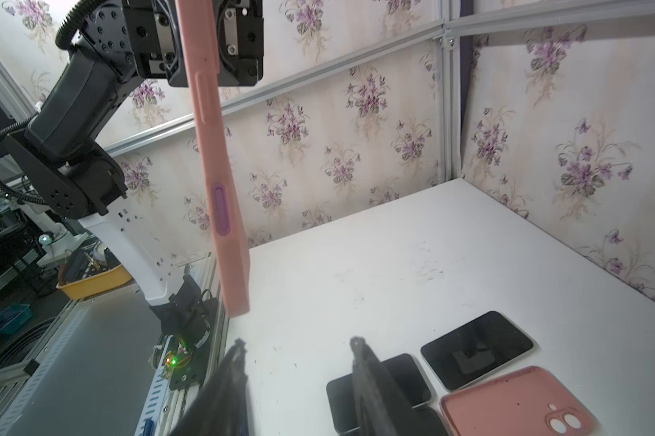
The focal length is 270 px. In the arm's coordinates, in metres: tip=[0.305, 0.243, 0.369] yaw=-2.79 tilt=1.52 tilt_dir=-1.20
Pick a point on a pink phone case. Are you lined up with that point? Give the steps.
Pink phone case: pixel (520, 408)
Spot straight below the gripper: below the picture
Offset right in the picture: about 0.199 m
Offset up in the picture: about 0.123 m
Picture right, in the arm's axes = (cos(yaw), sin(yaw)) = (cos(-2.79), sin(-2.79)) = (-0.939, -0.344)
Picture up, in the arm's axes = (-sin(yaw), cos(yaw)) = (0.344, -0.939)
Move = offset right * picture right + offset up * picture up = 0.199 * (-0.939, -0.344) + 0.123 * (0.344, -0.939) = (-0.145, -0.184) m
New position = tip + move = (0.305, 0.243) + (-0.145, -0.184) = (0.160, 0.059) m
Length of the move = sqrt((-0.145)^2 + (-0.184)^2) = 0.234 m
Lined up (within 0.02 m)? 0.234 >= 0.02, so no
